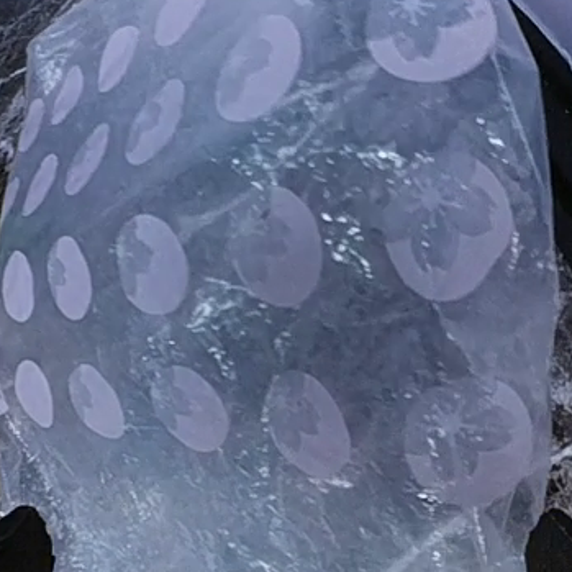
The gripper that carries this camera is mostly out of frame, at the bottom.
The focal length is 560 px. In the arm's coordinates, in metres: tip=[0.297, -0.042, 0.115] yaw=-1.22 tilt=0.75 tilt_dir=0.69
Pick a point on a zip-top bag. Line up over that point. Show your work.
Zip-top bag: pixel (272, 248)
Going straight down, the gripper lands at: (377, 479)
Error right in the picture ≈ -0.008 m
Error up in the picture ≈ 0.062 m
Picture right, in the arm's axes = (cos(yaw), sin(yaw)) = (cos(-1.22), sin(-1.22)) = (0.344, -0.939)
Picture up, in the arm's axes = (-sin(yaw), cos(yaw)) = (0.939, 0.344)
Move = error right × picture right + error up × picture up = -0.008 × (0.344, -0.939) + 0.062 × (0.939, 0.344) = (0.055, 0.029) m
Target = tip + move = (0.297, -0.042) + (0.055, 0.029) = (0.352, -0.013) m
Distance to move = √(0.055² + 0.029²) = 0.062 m
Lined up to begin with (within 0.02 m)? 0.062 ≥ 0.02, so no
